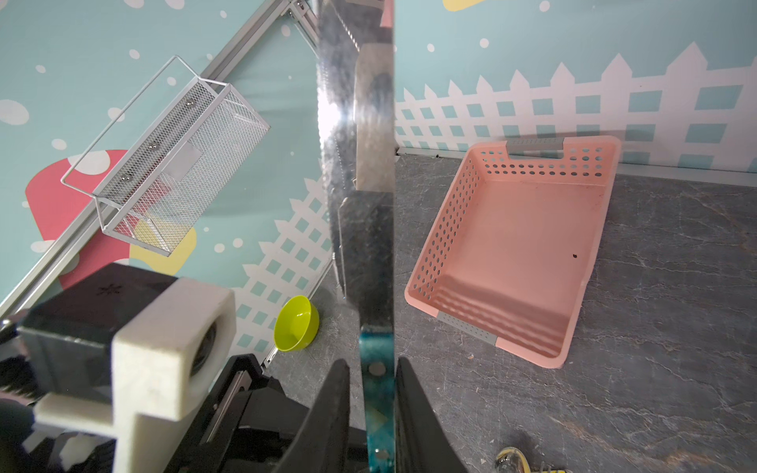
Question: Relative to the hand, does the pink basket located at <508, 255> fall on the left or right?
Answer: Right

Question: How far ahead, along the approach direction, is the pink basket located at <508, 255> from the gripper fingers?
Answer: ~30.2 cm

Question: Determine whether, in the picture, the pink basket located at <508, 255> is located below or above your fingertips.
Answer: Above

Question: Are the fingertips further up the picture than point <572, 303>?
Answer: No

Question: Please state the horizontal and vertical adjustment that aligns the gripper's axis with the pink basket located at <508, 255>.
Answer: Right by 22.7 cm, down by 14.6 cm

